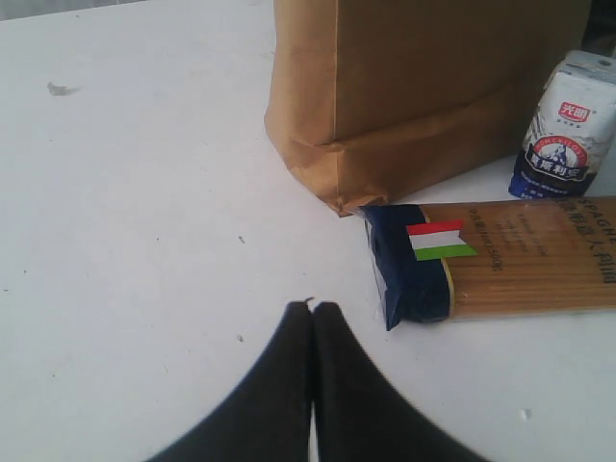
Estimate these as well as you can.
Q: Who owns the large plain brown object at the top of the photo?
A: The photo cannot show this.
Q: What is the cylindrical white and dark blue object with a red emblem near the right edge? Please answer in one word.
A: Can
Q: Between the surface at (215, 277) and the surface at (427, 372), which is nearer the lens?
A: The surface at (427, 372).
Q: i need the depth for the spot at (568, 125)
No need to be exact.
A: 0.31 m.
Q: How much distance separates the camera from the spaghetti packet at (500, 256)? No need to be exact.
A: 0.28 m.
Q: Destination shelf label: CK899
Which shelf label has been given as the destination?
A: Shelf CK899
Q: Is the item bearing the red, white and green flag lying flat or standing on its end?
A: It is lying flat on the surface.
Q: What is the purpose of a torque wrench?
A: It tightens a fastener to a specified torque.
